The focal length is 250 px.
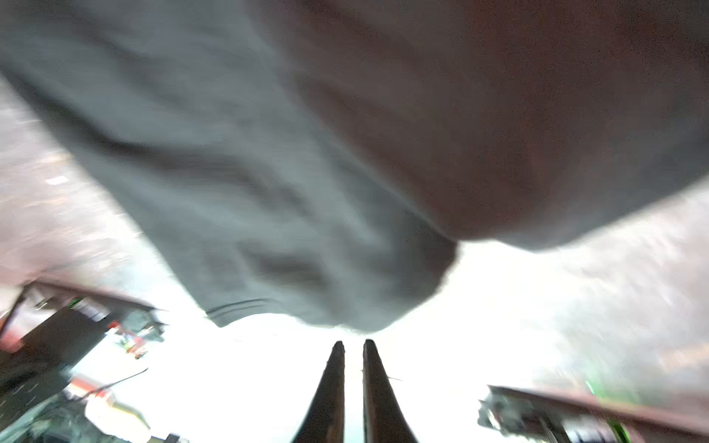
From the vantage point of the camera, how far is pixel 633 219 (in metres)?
0.142

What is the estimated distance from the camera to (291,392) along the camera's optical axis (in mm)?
352

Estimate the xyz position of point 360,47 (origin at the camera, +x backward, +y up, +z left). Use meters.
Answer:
(-0.125, 0.079, -0.005)

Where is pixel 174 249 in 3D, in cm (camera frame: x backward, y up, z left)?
(-22.9, -3.0, 16.3)

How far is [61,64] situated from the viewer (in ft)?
0.521

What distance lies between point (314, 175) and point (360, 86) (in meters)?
0.055

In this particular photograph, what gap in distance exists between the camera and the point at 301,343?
0.282 meters

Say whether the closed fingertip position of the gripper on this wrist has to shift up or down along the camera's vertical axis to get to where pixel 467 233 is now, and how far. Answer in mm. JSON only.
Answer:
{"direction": "up", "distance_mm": 39}

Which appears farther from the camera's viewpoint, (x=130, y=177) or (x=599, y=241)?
(x=130, y=177)

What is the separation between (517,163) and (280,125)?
0.137m

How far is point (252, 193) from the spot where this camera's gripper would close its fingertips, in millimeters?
116

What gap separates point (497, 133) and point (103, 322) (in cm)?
47.5

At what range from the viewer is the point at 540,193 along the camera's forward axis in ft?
0.474

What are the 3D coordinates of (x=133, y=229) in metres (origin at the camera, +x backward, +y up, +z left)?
(-0.247, -0.014, 0.217)

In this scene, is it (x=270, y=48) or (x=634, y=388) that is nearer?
(x=270, y=48)

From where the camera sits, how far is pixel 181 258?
231mm

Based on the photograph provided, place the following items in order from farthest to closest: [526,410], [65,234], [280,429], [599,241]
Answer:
[280,429] > [65,234] > [526,410] > [599,241]

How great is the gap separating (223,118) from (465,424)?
0.378m

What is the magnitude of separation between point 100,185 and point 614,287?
1.287 ft

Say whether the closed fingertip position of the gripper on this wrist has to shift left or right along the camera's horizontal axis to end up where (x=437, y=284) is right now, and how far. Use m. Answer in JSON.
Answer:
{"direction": "right", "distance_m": 0.070}

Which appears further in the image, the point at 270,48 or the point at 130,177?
the point at 130,177

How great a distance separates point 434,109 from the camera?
0.133m

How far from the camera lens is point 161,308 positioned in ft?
1.035

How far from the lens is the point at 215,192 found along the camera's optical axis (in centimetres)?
17.1

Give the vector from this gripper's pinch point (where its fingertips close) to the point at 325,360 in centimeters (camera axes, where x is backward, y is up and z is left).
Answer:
(-19.4, -10.7, 2.8)

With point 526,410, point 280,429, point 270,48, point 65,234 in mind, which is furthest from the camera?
point 280,429

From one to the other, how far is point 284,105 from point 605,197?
0.186 m
